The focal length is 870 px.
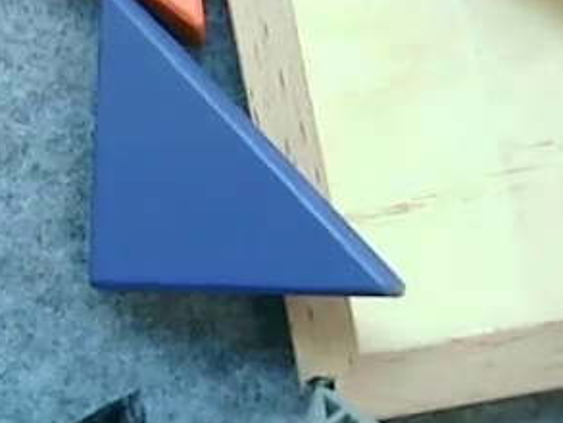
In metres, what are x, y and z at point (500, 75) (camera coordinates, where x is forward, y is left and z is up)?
(0.142, -0.033, 0.021)

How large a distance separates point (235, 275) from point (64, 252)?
1.30 inches

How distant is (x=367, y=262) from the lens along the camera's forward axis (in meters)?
0.114

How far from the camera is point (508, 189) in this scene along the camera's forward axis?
138mm

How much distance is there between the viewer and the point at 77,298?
0.444ft

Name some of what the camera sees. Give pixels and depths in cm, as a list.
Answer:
- dark blue triangle (185, 183): 12.4 cm

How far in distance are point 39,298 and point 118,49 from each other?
41 mm

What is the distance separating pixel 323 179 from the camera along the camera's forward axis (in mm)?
135

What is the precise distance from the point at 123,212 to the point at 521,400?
6.6cm

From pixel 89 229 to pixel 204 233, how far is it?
0.99 inches

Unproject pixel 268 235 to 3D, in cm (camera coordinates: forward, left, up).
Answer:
(11.9, 0.2, -0.3)

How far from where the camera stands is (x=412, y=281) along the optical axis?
0.135m

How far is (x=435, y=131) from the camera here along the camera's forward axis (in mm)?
140

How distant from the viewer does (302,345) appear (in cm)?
12.6

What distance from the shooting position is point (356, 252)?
0.115 m
